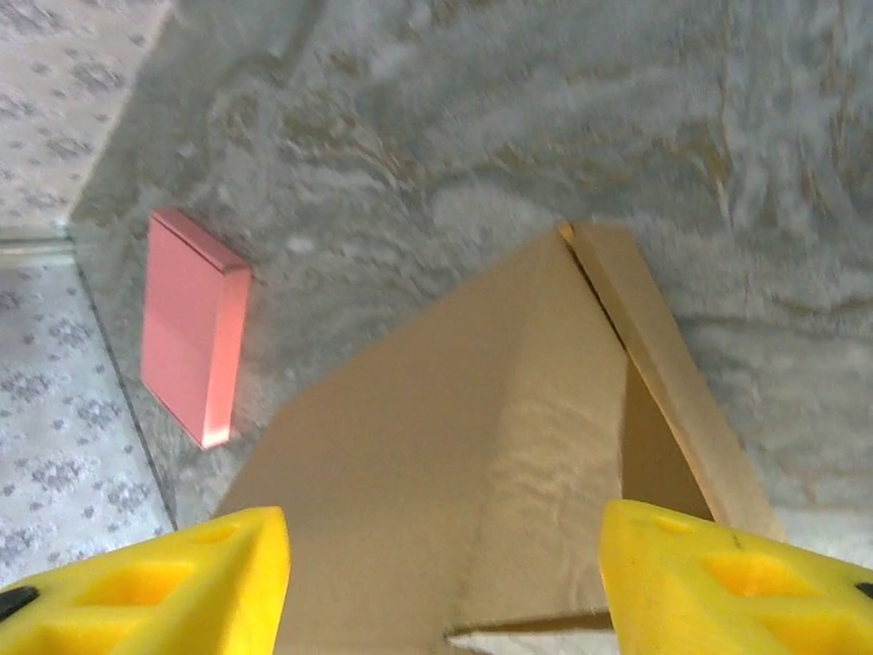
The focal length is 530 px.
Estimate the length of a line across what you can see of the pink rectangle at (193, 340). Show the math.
Real span ≈ 20.7 cm
Endpoints: (188, 433), (201, 228)
Span in the image = √((201 − 188)² + (433 − 228)²) = 205 px
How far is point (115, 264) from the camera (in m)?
0.644
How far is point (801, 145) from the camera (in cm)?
21.3
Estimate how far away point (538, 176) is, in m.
0.286
